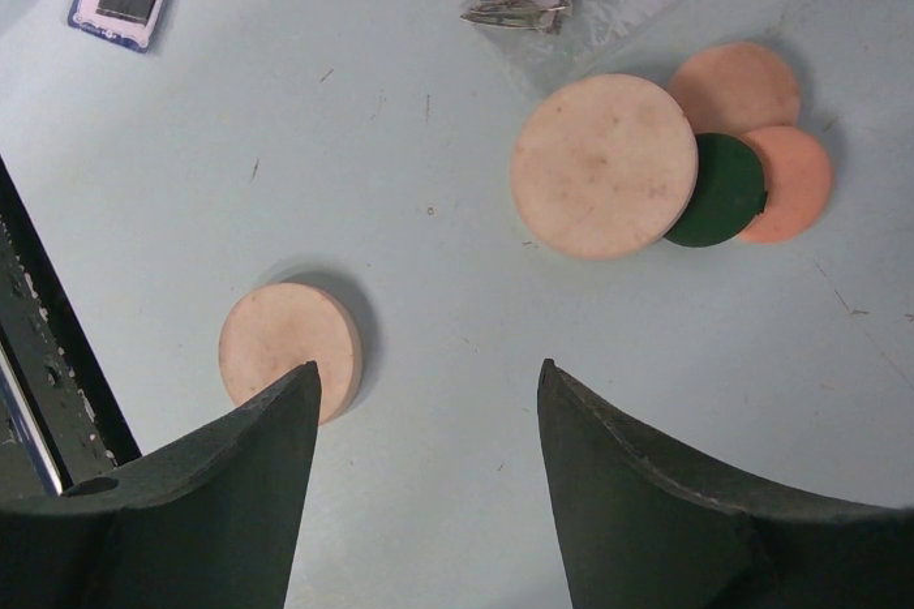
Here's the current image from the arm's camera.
The straight-line distance between the gripper tips and the green round is 0.185 m.
